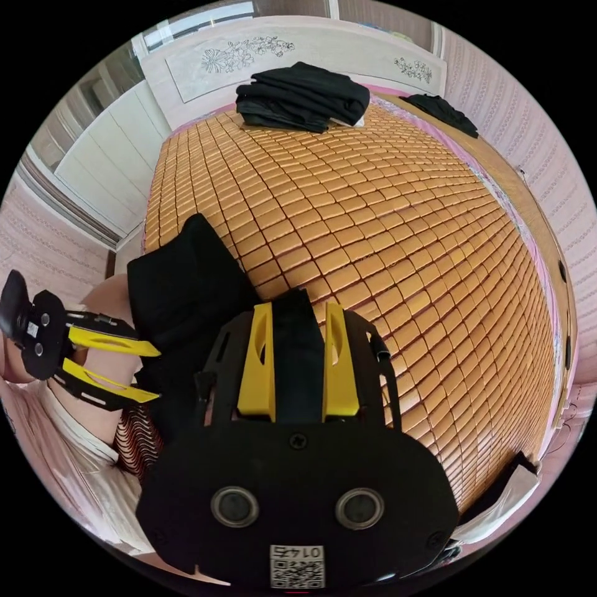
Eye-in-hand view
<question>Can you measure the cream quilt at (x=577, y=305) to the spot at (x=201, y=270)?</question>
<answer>I can't answer that: there isn't a cream quilt in the photo.</answer>
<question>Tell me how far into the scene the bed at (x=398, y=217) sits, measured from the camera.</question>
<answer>Depth: 202 mm.</answer>
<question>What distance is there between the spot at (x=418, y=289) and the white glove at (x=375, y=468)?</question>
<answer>The camera can't see the white glove from here.</answer>
